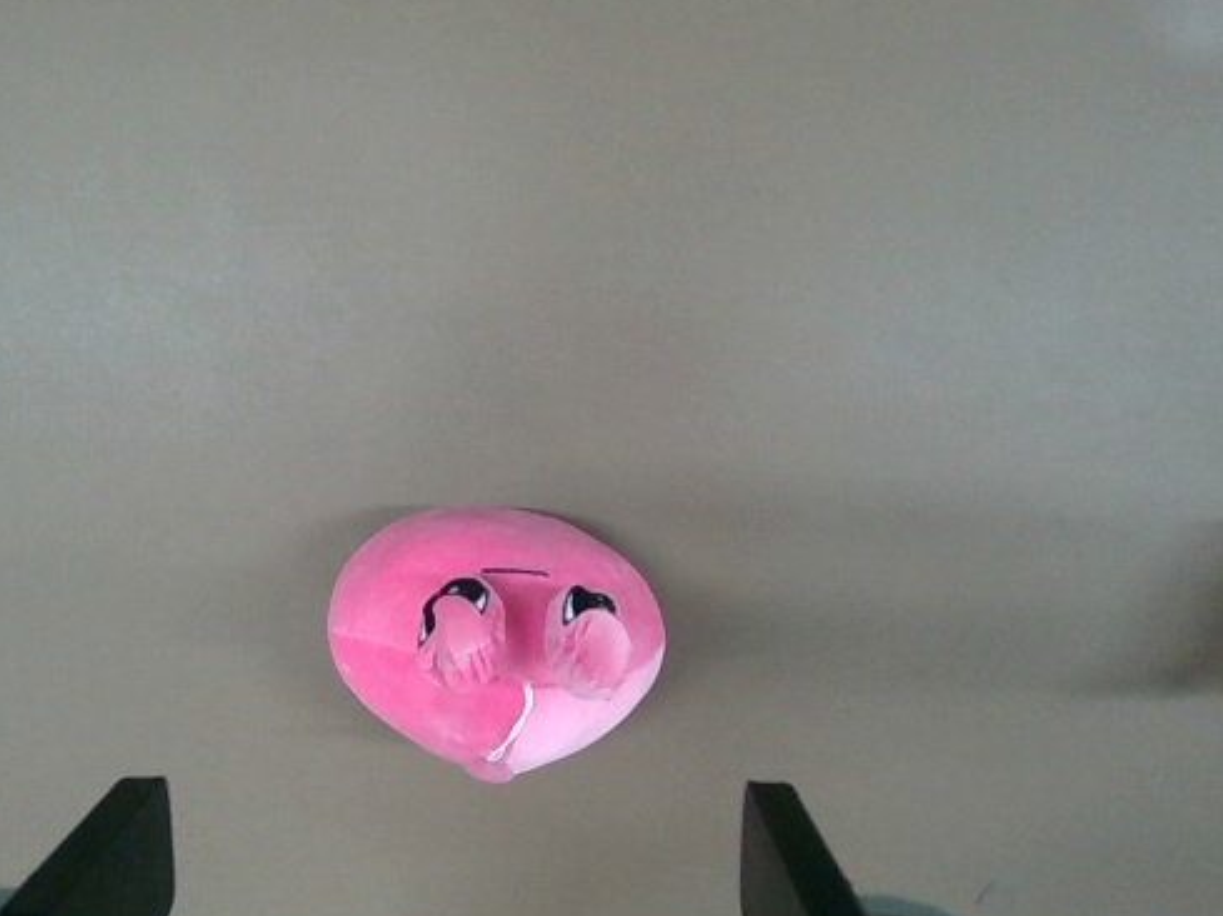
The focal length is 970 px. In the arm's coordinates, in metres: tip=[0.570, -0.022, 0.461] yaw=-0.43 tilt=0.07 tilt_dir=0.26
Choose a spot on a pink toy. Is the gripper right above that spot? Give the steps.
Pink toy: pixel (491, 631)
Where the gripper would land: (466, 561)
Offset right in the image ~ 0.012 m
Offset up in the image ~ -0.024 m
Image right, in the arm's axes = (cos(yaw), sin(yaw)) = (cos(-0.43), sin(-0.43)) = (0.909, -0.417)
Image up, in the arm's axes = (-sin(yaw), cos(yaw)) = (0.417, 0.909)
Move = offset right * image right + offset up * image up = 0.012 * (0.909, -0.417) + (-0.024) * (0.417, 0.909) = (0.001, -0.027) m
Goal = tip + move = (0.570, -0.022) + (0.001, -0.027) = (0.571, -0.049) m
Length of the move = sqrt(0.001**2 + (-0.027)**2) = 0.027 m
Lined up (within 0.02 m)? 0.027 >= 0.02, so no
